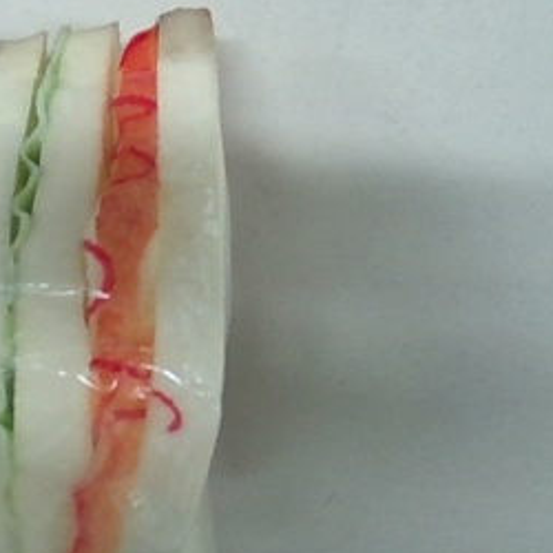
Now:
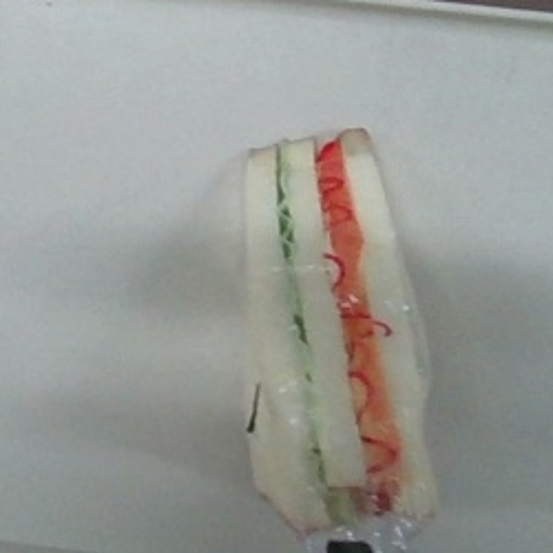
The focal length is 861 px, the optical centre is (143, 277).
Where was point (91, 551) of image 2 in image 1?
out of view
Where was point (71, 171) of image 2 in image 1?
out of view
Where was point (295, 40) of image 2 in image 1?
out of view
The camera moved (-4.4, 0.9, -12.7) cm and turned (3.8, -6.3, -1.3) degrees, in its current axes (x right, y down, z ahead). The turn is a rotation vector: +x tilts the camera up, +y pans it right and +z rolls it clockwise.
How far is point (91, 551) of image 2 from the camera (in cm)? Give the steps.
Match in image 1: out of view, so can't triangulate
Estimated depth ≈ 38.3 cm
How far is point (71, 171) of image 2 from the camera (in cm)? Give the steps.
Match in image 1: out of view, so can't triangulate
Estimated depth ≈ 34.3 cm
